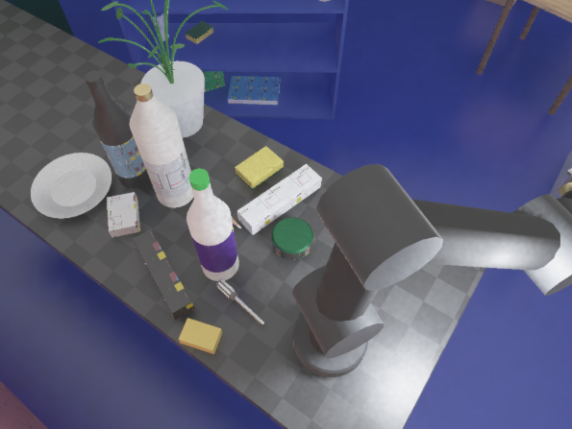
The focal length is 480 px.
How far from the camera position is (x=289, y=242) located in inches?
37.93

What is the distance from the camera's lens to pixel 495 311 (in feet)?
5.769

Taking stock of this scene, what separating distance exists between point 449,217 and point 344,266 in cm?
13.7

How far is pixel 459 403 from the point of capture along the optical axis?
5.231ft

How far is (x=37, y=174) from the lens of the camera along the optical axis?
107.3 cm

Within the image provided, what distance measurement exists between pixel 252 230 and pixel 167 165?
0.219 meters

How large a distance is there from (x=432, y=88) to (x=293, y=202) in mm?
1598

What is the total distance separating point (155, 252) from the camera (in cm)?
94.7

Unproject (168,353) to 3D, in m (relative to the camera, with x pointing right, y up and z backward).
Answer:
(-0.410, -0.484, -1.664)

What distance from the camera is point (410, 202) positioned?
54.5cm

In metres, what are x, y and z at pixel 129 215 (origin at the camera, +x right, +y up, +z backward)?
(-0.335, -0.002, -1.003)

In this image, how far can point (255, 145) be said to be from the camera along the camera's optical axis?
114.2 centimetres

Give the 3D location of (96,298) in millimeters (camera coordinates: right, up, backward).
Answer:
(-711, -317, -1767)

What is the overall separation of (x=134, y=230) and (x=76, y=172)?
23.3cm

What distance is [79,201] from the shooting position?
1.051 metres

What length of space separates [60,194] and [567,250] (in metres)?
0.978

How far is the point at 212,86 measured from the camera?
7.618ft

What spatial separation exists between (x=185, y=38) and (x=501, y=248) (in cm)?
185.3
